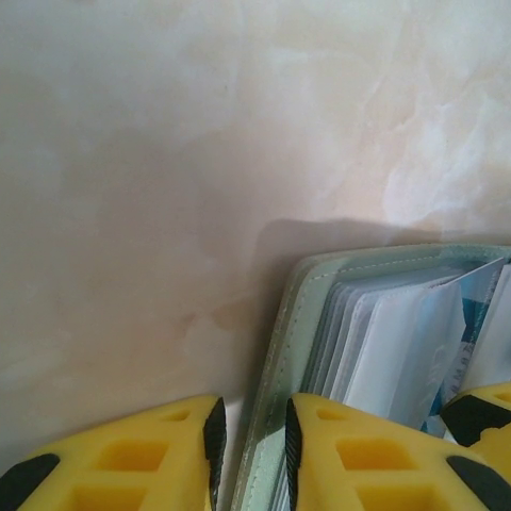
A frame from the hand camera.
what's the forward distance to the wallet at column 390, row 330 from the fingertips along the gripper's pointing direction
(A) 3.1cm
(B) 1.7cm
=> (B) 1.7cm
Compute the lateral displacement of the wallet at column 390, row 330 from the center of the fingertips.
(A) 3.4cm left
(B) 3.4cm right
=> (B) 3.4cm right
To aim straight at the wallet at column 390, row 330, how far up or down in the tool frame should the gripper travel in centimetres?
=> 1.0cm up
